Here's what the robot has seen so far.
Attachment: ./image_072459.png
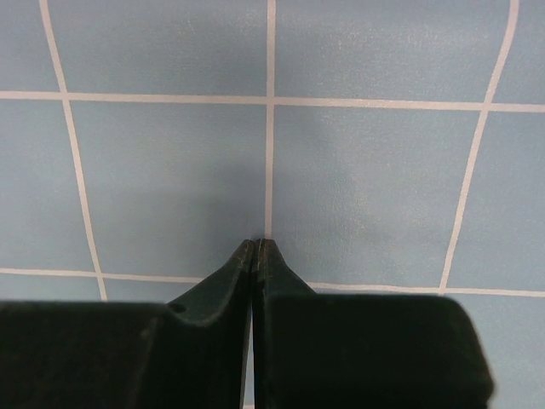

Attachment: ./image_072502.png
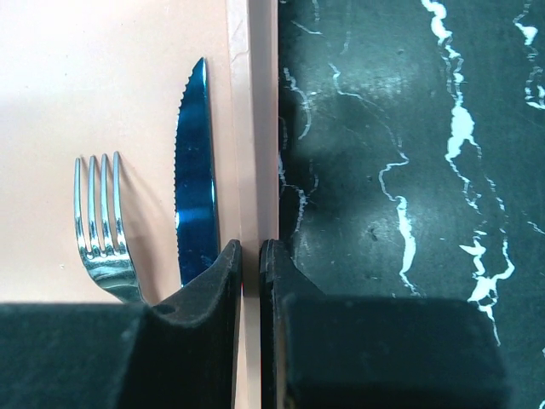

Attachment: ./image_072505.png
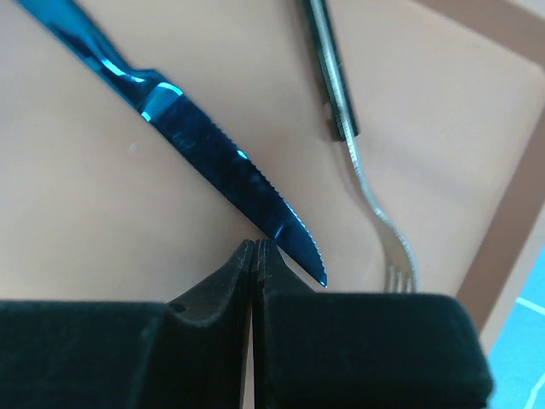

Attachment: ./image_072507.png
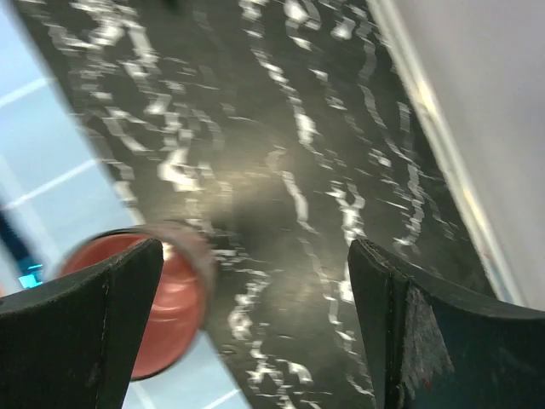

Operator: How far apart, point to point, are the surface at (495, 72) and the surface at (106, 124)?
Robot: 34.8 centimetres.
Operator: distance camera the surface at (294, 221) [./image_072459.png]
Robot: 14.7 centimetres.
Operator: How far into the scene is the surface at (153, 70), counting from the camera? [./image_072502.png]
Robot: 15.7 centimetres.
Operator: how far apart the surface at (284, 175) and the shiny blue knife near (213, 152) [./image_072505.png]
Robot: 3.2 centimetres.
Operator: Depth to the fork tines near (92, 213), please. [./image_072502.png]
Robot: 17.9 centimetres.
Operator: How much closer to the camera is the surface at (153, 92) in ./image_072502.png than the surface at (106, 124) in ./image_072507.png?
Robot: 13.7 centimetres.
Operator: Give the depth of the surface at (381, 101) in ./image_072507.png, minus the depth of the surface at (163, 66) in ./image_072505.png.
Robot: 18.4 centimetres.
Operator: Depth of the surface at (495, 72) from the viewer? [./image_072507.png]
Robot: 29.3 centimetres.
